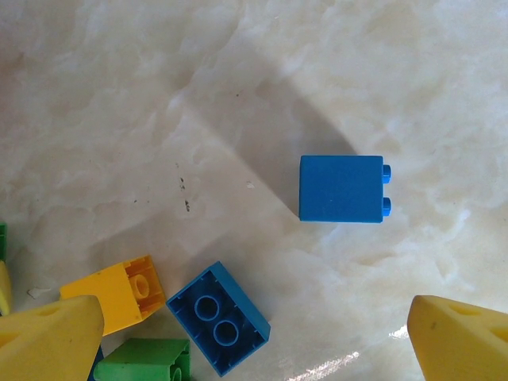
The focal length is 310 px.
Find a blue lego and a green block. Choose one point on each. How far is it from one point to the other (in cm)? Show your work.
Blue lego: pixel (214, 309), depth ≈ 16.6 cm
Green block: pixel (141, 359), depth ≈ 16.1 cm
Difference across the image ≈ 4.5 cm
Depth difference = 16.6 − 16.1 = 0.5 cm
Total distance = √(difference across the image² + depth difference²) = √(4.5² + 0.5²) = 4.5 cm
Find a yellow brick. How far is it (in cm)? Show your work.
Pixel: (128, 289)
Edge pixels: (103, 270), (125, 327)
Apparent size = √((125 − 103)² + (327 − 270)²) = 61 px
True size ≈ 3.1 cm
Depth = focal length × true size ÷ apparent size = 310 × 3.1 ÷ 61 = 15.8 cm
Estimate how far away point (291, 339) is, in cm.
17.7
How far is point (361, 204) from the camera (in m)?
0.145
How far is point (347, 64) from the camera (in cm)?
18.1
